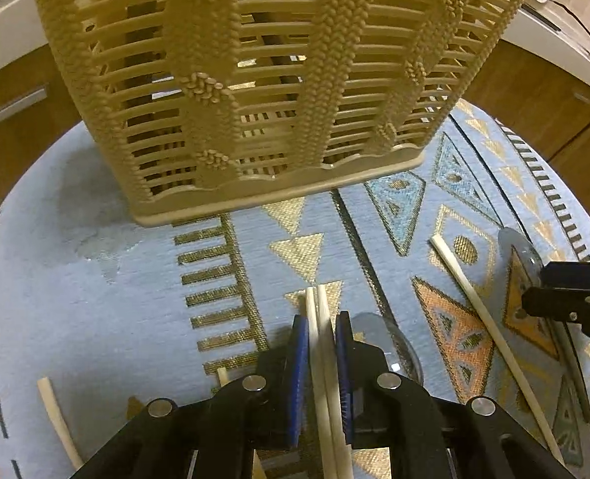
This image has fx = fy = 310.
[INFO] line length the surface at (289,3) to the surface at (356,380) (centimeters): 11
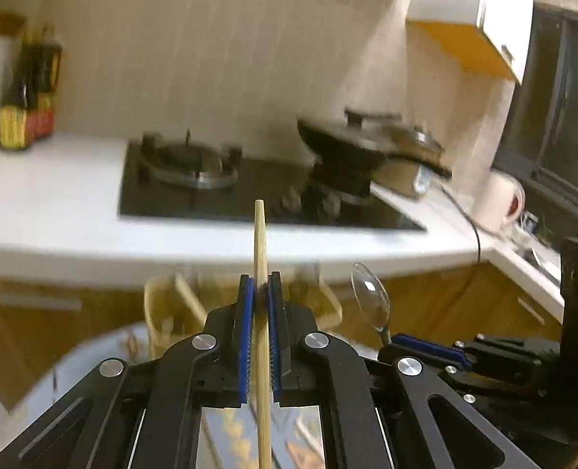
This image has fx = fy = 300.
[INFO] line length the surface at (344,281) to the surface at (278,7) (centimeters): 79
